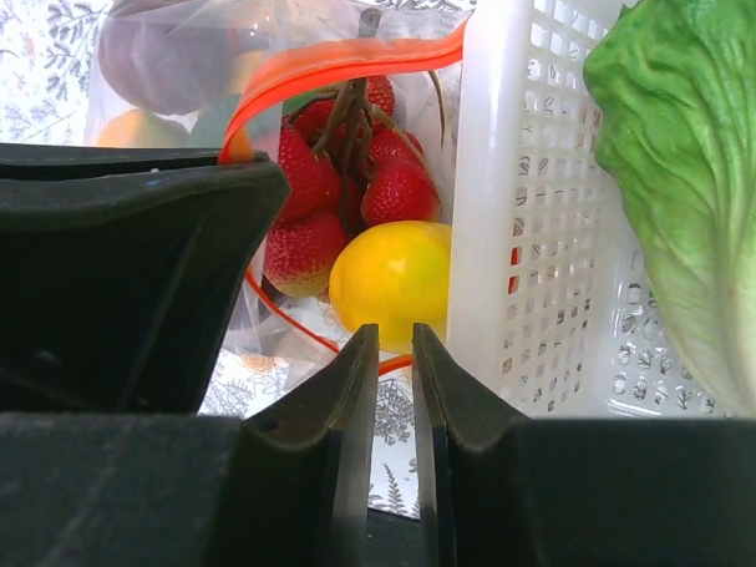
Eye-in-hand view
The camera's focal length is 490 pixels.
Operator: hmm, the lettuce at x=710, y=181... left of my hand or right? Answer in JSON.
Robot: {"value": "right"}
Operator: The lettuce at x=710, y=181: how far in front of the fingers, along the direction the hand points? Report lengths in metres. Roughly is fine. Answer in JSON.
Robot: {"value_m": 0.03}
